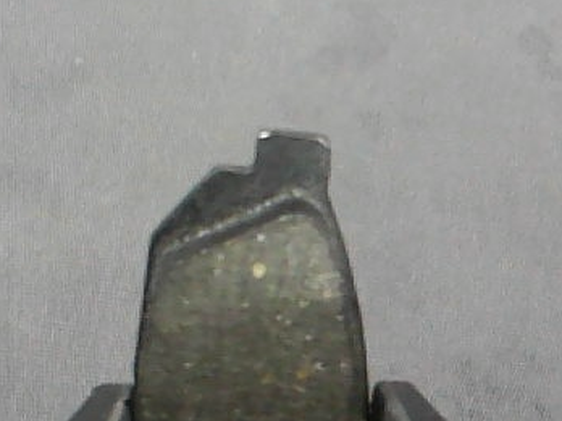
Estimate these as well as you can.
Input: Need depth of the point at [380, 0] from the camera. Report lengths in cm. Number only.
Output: 51.7
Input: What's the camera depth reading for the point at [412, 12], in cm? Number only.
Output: 51.1
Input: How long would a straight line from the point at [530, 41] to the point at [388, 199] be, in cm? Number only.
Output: 14.8
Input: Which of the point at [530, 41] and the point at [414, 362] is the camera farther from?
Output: point at [530, 41]
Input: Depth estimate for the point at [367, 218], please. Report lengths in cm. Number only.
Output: 42.1
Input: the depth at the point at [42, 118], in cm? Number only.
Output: 46.7
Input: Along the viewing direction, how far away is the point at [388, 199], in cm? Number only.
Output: 42.8
